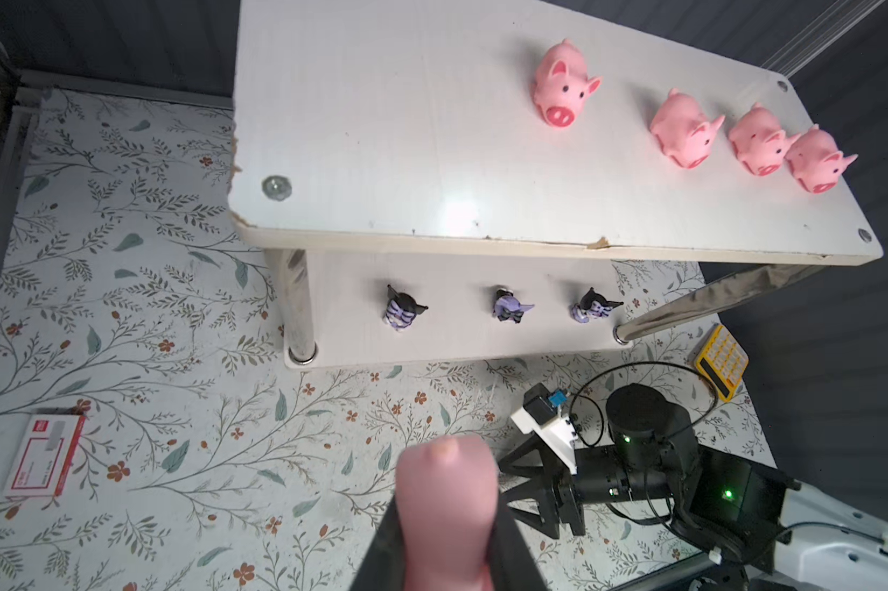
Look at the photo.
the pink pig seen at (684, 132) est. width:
4 centimeters
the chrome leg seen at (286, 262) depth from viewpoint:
20 centimeters
